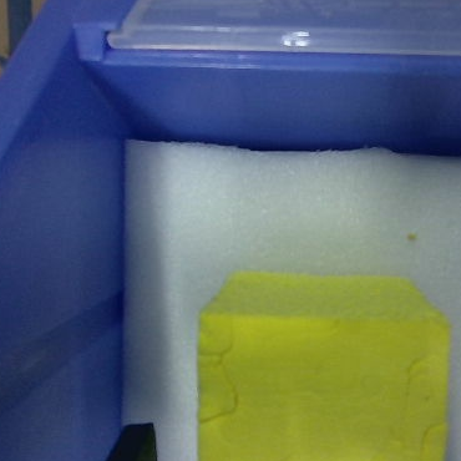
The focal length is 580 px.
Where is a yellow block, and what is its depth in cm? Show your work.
Pixel: (323, 370)
Opposite edges: (199, 399), (446, 401)
Size in pixels = √((446 - 199)² + (401 - 399)²) = 247 px
Physical size ≈ 5.8 cm
Depth = focal length × physical size / size in pixels = 580 × 5.8 / 247 = 13.6 cm
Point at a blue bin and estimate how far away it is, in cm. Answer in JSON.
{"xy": [1, 277], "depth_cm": 12.8}
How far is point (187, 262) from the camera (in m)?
0.20
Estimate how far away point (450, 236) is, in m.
0.19
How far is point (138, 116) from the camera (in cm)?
18.2
